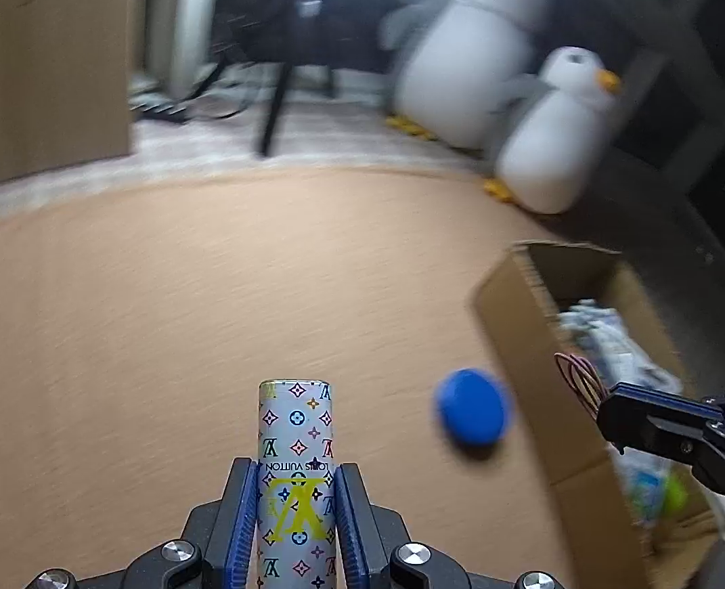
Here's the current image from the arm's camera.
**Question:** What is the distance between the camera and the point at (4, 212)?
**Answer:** Approx. 0.226 meters.

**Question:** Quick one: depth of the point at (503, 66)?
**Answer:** Approx. 0.398 meters.

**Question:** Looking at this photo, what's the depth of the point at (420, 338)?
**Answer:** Approx. 0.272 meters.

